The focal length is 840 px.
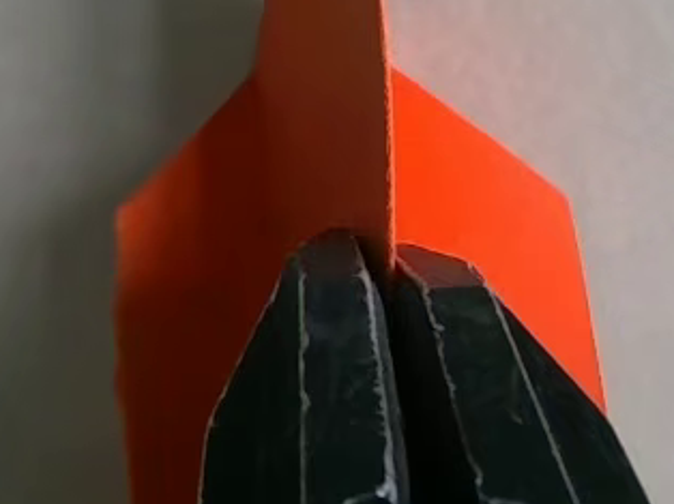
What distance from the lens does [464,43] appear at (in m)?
0.143

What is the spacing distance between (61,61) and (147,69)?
15 millimetres

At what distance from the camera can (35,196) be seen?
5.28 inches

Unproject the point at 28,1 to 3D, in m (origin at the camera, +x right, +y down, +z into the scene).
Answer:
(-0.054, -0.044, 0.141)

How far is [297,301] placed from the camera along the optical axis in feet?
0.252

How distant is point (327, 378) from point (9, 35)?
102 mm

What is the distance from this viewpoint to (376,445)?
2.47 inches

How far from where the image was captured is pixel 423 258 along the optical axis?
0.087m

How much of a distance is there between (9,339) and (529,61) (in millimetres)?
96

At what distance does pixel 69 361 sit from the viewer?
0.423ft

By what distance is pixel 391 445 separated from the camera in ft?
0.208

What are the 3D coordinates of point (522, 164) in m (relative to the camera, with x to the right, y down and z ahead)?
(0.031, -0.015, 0.138)

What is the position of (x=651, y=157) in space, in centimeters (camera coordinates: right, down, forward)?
(5.3, -1.6, 14.1)

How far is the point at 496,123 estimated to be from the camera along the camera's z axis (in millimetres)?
141

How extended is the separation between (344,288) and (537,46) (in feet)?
0.275

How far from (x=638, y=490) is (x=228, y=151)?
0.279 feet

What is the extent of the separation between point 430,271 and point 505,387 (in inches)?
0.64

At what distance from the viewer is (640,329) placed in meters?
0.135
